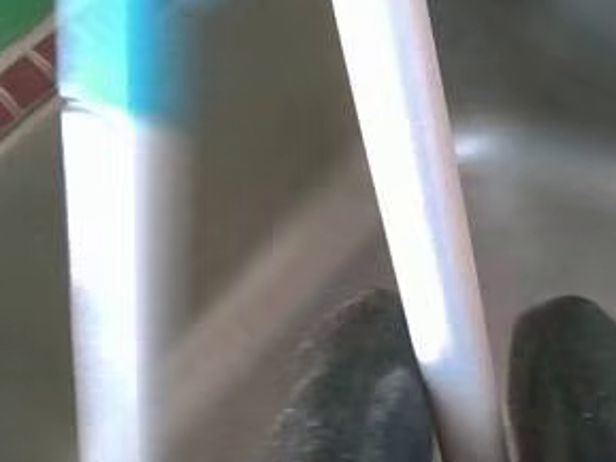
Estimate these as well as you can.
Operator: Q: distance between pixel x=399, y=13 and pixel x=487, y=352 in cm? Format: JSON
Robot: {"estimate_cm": 3.3}
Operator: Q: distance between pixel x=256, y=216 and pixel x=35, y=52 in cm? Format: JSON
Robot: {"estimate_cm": 11.7}
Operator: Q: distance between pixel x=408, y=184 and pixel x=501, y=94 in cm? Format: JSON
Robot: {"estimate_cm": 30.2}
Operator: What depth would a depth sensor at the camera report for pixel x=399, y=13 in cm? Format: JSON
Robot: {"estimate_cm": 8.0}
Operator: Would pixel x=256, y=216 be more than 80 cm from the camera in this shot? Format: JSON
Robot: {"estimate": false}
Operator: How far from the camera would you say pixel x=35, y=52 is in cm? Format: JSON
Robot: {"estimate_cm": 33.5}
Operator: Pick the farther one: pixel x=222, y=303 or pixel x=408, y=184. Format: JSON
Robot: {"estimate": "pixel x=222, y=303"}
